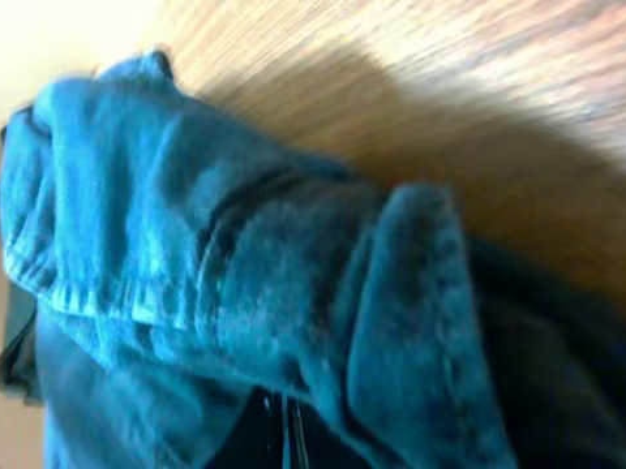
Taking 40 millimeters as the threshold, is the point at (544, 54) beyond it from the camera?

Yes

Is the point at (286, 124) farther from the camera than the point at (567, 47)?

Yes

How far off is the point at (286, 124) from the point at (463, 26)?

71 millimeters

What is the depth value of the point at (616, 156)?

67 millimeters

